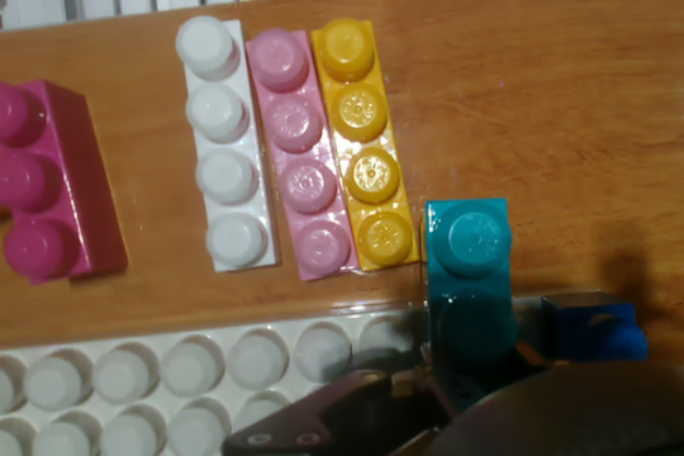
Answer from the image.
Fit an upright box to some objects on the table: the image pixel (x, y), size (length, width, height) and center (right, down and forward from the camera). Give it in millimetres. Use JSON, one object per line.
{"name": "white toy block", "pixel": [229, 174], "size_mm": [122, 31, 38], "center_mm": [-56, -41, 295]}
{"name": "light pink toy block", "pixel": [295, 123], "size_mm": [120, 31, 37], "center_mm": [-19, -36, 294]}
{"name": "yellow toy block", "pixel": [347, 61], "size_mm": [119, 31, 37], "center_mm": [12, -40, 292]}

